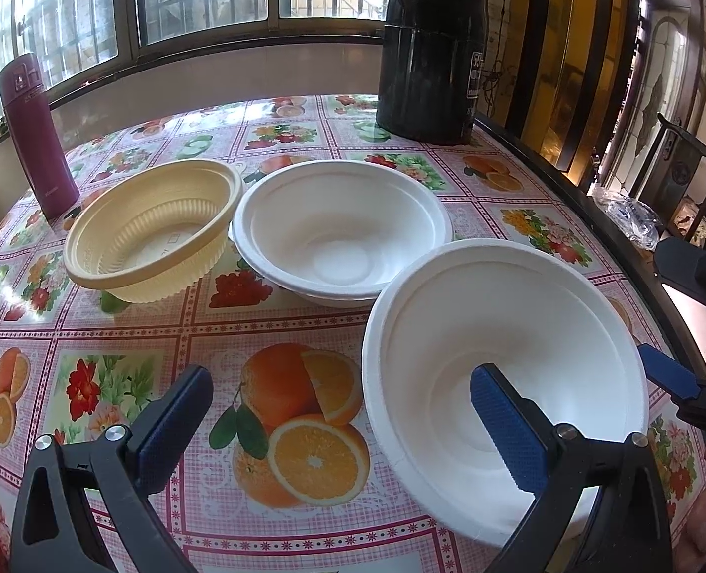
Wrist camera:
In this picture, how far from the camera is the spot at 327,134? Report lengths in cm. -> 37.6
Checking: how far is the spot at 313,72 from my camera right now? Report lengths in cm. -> 95.1
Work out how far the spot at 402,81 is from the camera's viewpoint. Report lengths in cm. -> 33.9
